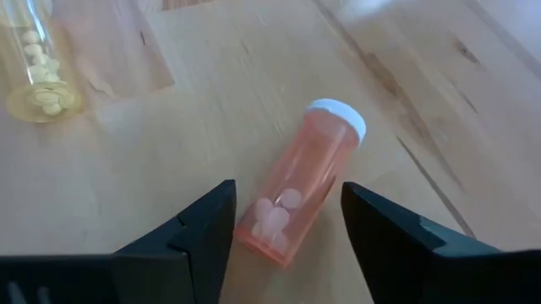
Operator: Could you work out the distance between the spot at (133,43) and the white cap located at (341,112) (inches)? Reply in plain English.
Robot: Straight-line distance, the spot at (133,43) to the white cap located at (341,112): 3.8 in.
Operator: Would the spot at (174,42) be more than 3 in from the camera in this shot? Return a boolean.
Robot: True
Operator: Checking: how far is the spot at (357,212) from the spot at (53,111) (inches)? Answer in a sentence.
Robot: The 3D distance between the spot at (357,212) and the spot at (53,111) comes to 4.7 in.
